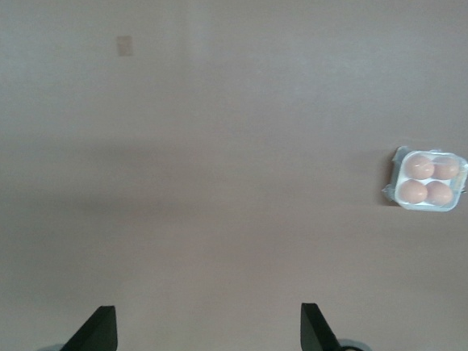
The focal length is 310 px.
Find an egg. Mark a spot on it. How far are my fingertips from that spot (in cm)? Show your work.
Where the fingertips would meet: at (210, 310), depth ≈ 16.4 cm
Egg: at (413, 190), depth ≈ 53.2 cm
Ahead = object depth − fingertip depth = 53.2 − 16.4 = 36.8 cm
Right of the fingertips ≈ 32.5 cm
Down from the fingertips ≈ -6.5 cm
Distance = √(ahead² + right² + down²) = √(36.8² + 32.5² + (-6.5)²) = 49.5 cm
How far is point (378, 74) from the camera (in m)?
0.525
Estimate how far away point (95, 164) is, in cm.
54.5
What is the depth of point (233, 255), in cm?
60.6
